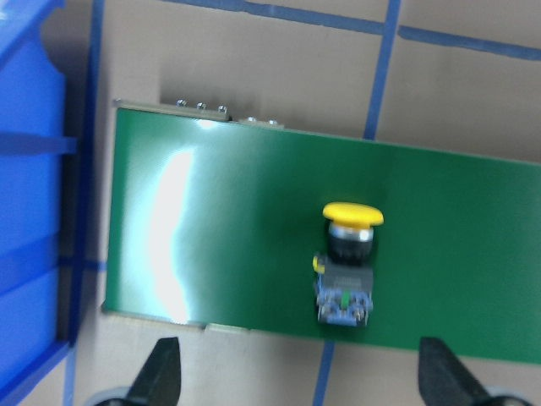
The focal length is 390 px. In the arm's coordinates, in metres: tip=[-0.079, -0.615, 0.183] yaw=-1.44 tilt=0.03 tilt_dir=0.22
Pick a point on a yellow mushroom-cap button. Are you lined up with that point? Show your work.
Yellow mushroom-cap button: at (347, 215)
Going straight down, the gripper lands at: (291, 268)
Gap right in the picture ≈ 0.037 m
Gap up in the picture ≈ 0.039 m
Picture right, in the arm's axes = (cos(yaw), sin(yaw)) = (cos(-1.44), sin(-1.44)) = (0.130, -0.991)
Picture up, in the arm's axes = (-sin(yaw), cos(yaw)) = (0.991, 0.130)
Move = gap right * picture right + gap up * picture up = 0.037 * (0.130, -0.991) + 0.039 * (0.991, 0.130) = (0.043, -0.032) m
Goal = tip + move = (-0.079, -0.615) + (0.043, -0.032) = (-0.036, -0.647) m
Length of the move = sqrt(0.043^2 + (-0.032)^2) = 0.054 m
Lined up (within 0.02 m)? 0.054 >= 0.02, so no
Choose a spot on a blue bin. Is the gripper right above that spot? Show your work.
Blue bin: at (30, 82)
Going straight down, the gripper lands at: (291, 268)
Gap right in the picture ≈ -0.184 m
Gap up in the picture ≈ 0.138 m
Picture right, in the arm's axes = (cos(yaw), sin(yaw)) = (cos(-1.44), sin(-1.44)) = (0.130, -0.991)
Picture up, in the arm's axes = (-sin(yaw), cos(yaw)) = (0.991, 0.130)
Move = gap right * picture right + gap up * picture up = -0.184 * (0.130, -0.991) + 0.138 * (0.991, 0.130) = (0.113, 0.200) m
Goal = tip + move = (-0.079, -0.615) + (0.113, 0.200) = (0.034, -0.415) m
Length of the move = sqrt(0.113^2 + 0.200^2) = 0.230 m
Lined up (within 0.02 m)? 0.230 >= 0.02, so no
